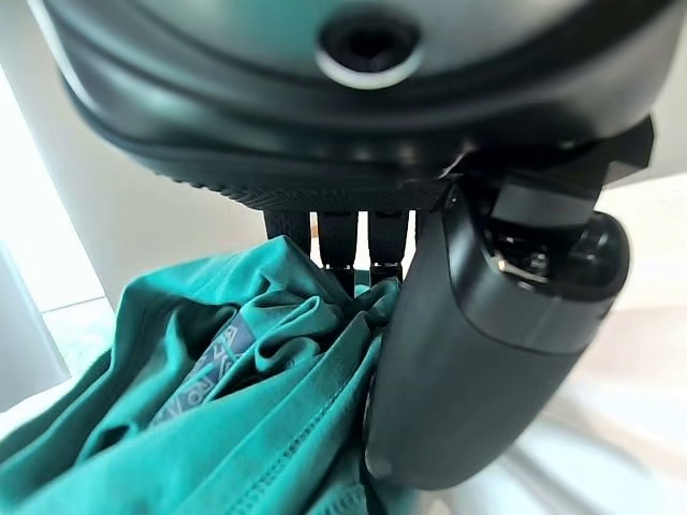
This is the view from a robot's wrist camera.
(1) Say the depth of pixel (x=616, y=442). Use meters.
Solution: 0.115
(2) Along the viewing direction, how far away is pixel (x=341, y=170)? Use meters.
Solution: 0.062
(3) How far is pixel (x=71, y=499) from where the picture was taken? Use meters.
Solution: 0.081
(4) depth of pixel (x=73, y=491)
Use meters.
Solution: 0.083
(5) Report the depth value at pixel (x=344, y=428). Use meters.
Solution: 0.087
